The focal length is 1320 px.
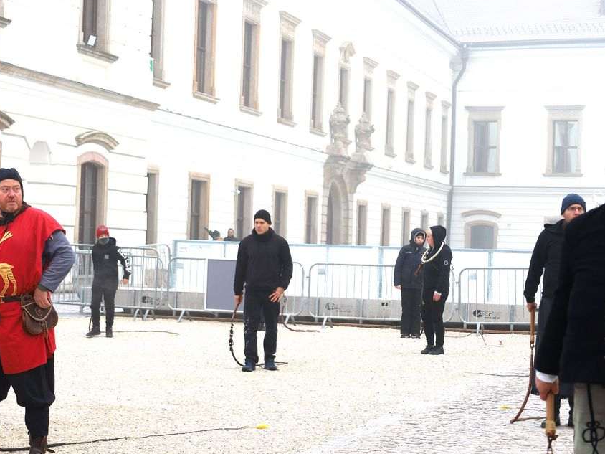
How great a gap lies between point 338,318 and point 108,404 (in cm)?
1309

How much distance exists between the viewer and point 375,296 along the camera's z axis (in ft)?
78.8

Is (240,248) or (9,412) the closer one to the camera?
(9,412)

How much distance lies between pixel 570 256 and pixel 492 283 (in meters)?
18.4

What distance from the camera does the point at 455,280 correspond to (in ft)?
76.6

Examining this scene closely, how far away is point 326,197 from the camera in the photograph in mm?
41858

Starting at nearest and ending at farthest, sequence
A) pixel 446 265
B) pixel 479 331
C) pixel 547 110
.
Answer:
pixel 446 265 → pixel 479 331 → pixel 547 110

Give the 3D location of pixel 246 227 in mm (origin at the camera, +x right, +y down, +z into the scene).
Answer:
(-1499, 20, 35866)

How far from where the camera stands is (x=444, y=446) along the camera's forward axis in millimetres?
9288

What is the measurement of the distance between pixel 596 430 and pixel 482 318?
60.7 feet

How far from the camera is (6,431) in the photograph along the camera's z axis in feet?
31.6

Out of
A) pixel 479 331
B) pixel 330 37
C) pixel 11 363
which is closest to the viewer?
pixel 11 363

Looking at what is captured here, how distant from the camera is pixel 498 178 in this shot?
5734 cm

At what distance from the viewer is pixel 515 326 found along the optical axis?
23.7 metres

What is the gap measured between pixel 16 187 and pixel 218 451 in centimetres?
222

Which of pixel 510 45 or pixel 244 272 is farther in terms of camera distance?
pixel 510 45

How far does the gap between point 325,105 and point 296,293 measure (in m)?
18.3

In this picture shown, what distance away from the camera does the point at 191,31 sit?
32.3 meters

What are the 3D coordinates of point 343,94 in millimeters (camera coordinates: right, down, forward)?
(1344, -4397, 43940)

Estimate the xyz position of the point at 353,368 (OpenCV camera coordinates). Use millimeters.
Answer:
(595, 1664, 15572)

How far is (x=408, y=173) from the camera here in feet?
169

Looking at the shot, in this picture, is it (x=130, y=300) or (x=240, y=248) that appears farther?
(x=130, y=300)

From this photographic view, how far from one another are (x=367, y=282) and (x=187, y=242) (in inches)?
139
